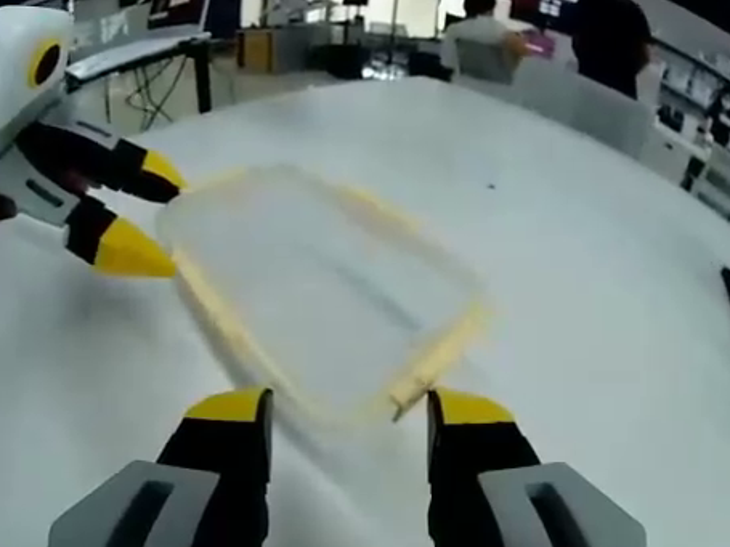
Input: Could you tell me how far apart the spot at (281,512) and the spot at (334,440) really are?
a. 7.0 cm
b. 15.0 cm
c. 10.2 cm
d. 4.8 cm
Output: d
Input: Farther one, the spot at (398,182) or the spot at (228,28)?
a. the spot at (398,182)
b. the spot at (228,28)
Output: b
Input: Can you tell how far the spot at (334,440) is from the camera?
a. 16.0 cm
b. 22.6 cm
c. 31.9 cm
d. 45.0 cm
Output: a
